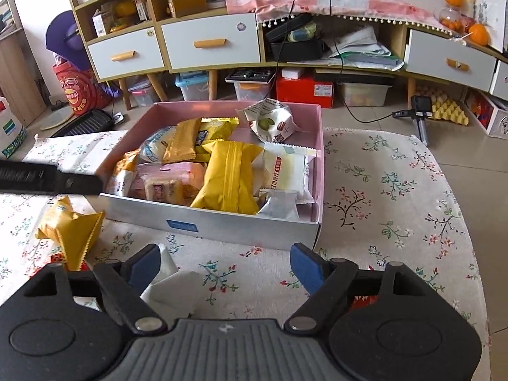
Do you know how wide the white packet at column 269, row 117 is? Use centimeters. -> ~5 centimeters.
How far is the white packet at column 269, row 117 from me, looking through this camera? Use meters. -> ~0.30 meters.
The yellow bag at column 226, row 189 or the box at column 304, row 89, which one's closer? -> The yellow bag.
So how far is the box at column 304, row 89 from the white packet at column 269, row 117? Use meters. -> ~0.72 meters.
